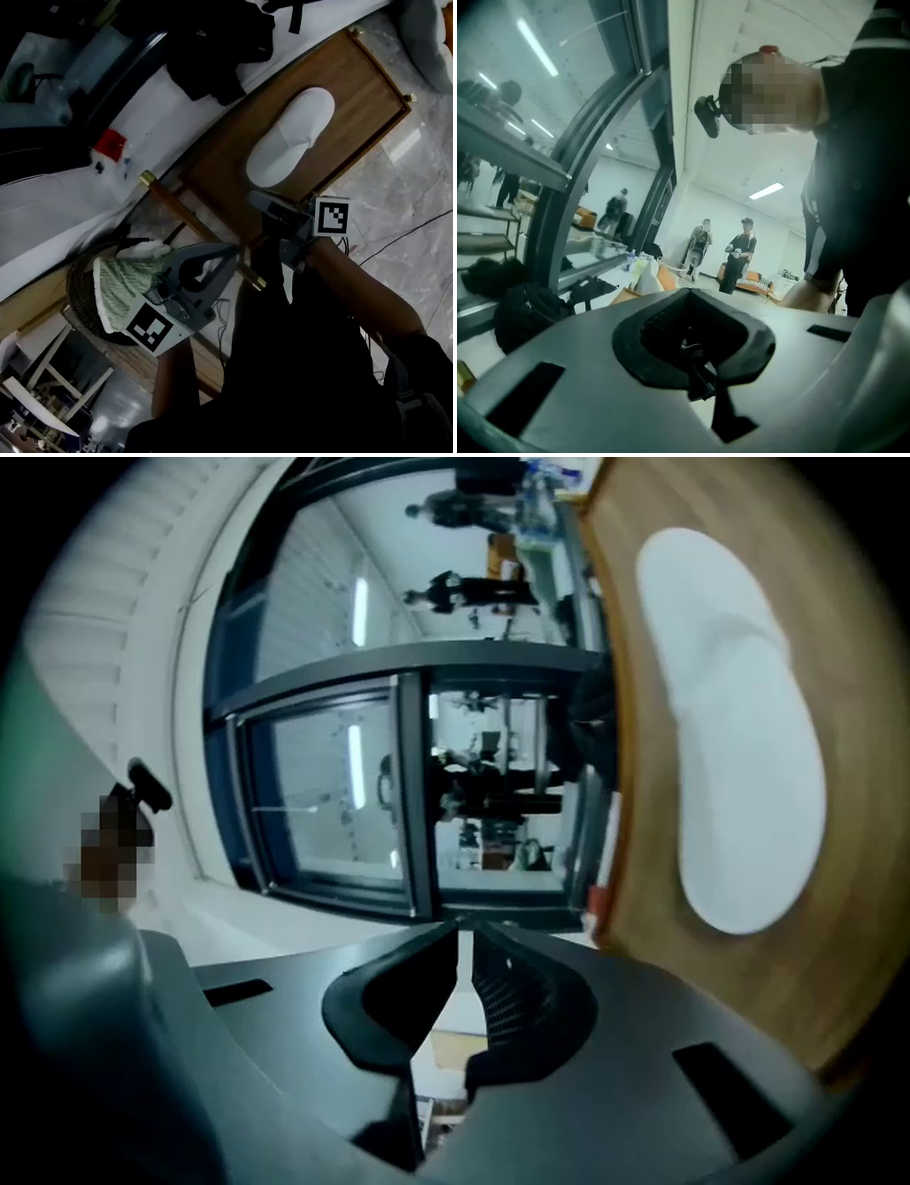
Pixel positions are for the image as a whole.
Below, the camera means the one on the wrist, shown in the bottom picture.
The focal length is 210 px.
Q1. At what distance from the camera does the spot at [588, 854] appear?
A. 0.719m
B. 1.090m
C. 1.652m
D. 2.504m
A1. A

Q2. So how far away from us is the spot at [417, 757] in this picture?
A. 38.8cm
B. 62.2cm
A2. B

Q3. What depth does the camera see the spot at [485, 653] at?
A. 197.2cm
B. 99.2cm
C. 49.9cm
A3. C

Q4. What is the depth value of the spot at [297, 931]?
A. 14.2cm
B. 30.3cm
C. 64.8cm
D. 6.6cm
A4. C

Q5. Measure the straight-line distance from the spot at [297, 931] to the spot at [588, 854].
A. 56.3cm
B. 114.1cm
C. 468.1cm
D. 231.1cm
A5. B

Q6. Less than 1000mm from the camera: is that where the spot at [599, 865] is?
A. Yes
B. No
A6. A

